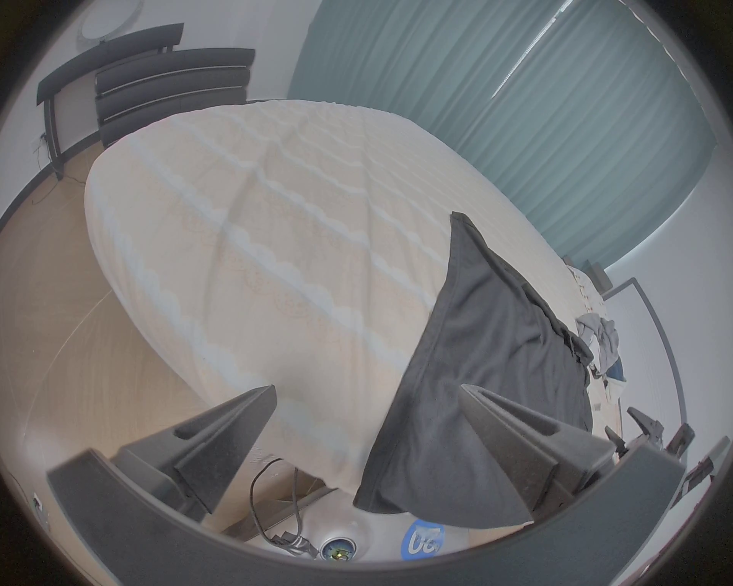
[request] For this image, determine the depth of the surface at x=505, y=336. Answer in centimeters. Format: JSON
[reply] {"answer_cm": 23}
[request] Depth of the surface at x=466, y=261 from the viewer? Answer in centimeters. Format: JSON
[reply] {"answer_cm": 27}
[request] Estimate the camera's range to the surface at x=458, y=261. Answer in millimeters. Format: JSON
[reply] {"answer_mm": 263}
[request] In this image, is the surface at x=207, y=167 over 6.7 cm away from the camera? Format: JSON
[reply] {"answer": true}
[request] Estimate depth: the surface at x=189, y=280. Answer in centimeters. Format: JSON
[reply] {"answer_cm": 11}
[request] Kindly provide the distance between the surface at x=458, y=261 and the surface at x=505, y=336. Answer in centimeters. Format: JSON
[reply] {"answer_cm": 12}
